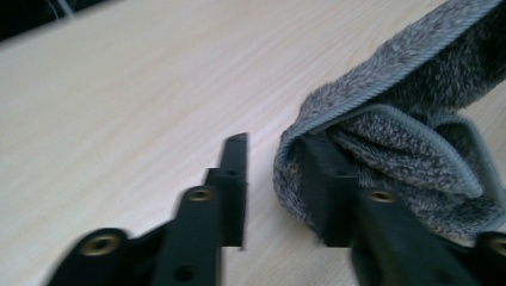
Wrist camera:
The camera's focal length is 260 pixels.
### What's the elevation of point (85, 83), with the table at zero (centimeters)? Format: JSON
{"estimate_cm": 0.0}

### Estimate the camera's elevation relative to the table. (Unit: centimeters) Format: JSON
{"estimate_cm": 17.1}

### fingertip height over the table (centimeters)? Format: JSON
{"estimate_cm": 7.5}

